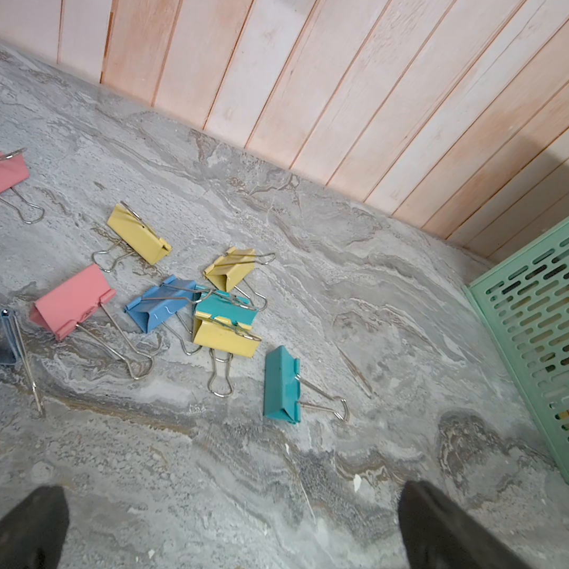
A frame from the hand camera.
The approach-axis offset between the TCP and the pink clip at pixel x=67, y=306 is 5.3 in.
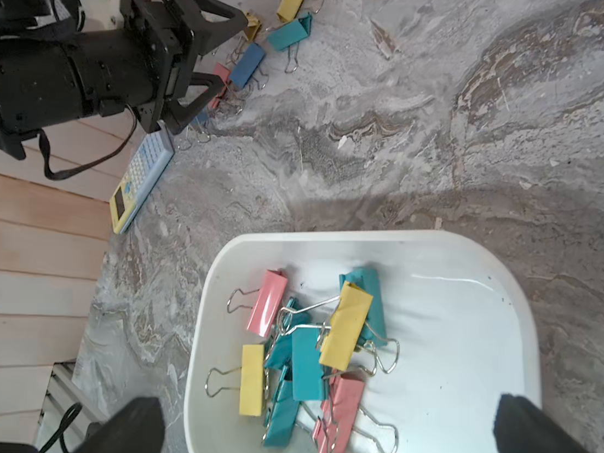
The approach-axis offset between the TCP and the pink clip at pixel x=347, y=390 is 4.5 in.
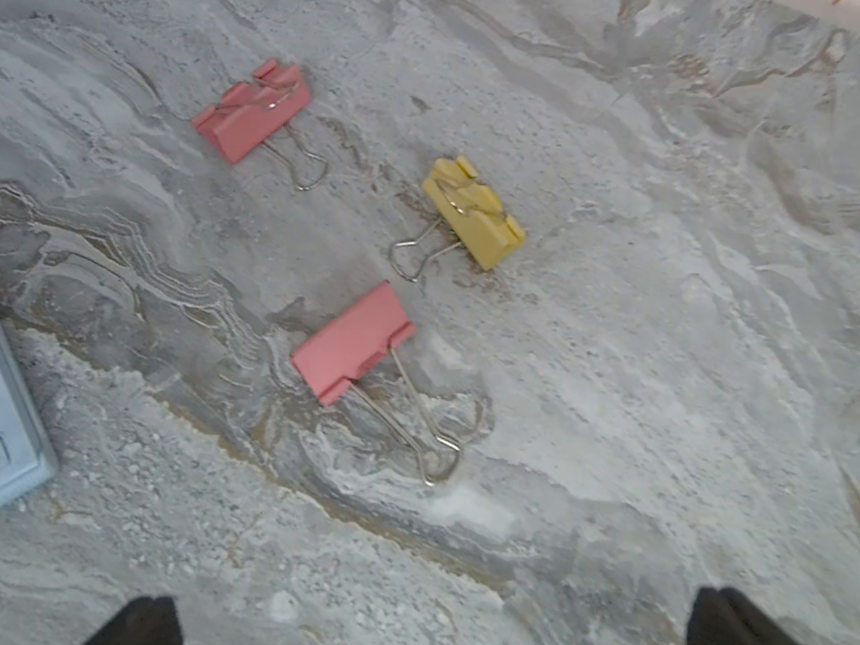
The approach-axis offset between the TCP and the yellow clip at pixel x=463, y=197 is 7.6 in.
